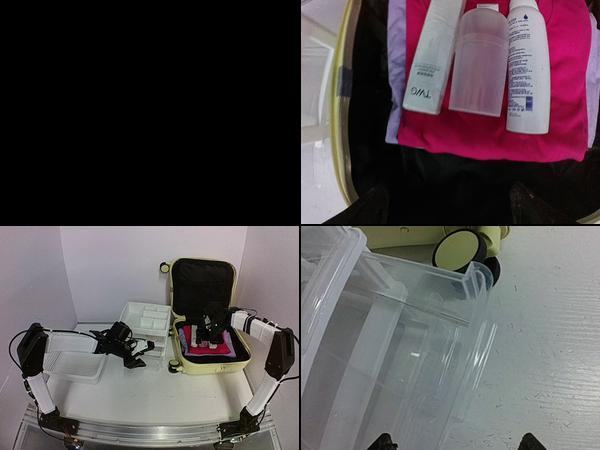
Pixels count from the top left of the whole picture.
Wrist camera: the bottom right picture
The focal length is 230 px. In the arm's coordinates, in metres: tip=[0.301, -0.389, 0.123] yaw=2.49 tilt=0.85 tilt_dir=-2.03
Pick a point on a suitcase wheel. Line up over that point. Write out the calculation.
Suitcase wheel: at (458, 248)
Where the gripper would land: (483, 431)
Gap right in the image ≈ -0.011 m
Gap up in the image ≈ 0.159 m
Image right, in the arm's axes = (cos(yaw), sin(yaw)) = (cos(2.49), sin(2.49)) = (-0.795, 0.606)
Image up, in the arm's axes = (-sin(yaw), cos(yaw)) = (-0.606, -0.795)
Move = gap right × image right + gap up × image up = -0.011 × (-0.795, 0.606) + 0.159 × (-0.606, -0.795) = (-0.088, -0.133) m
Goal = tip + move = (0.301, -0.389) + (-0.088, -0.133) = (0.213, -0.522) m
Distance to move = √((-0.088)² + (-0.133)²) = 0.159 m
Lined up already (within 0.02 m)? 0.159 ≥ 0.02, so no
